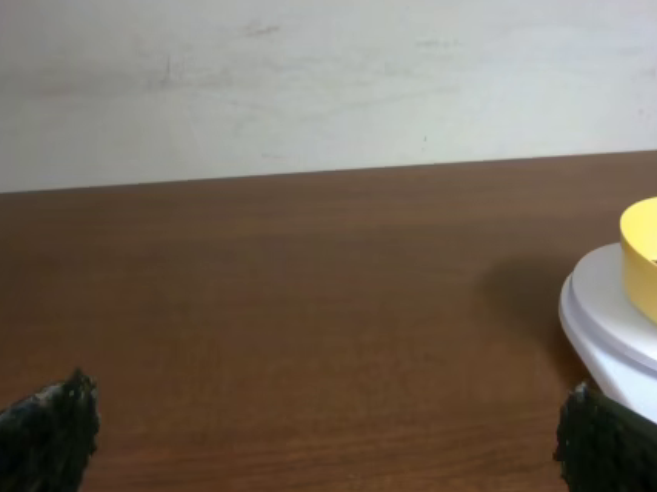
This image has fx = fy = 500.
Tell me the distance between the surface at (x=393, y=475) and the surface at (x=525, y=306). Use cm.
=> 17.9 cm.
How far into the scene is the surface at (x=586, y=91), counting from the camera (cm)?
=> 58.3 cm.
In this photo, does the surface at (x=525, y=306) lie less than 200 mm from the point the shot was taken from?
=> No.
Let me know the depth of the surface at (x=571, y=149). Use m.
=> 0.622 m.
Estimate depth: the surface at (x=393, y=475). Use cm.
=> 26.8 cm.
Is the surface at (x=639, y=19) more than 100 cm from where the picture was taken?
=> No.
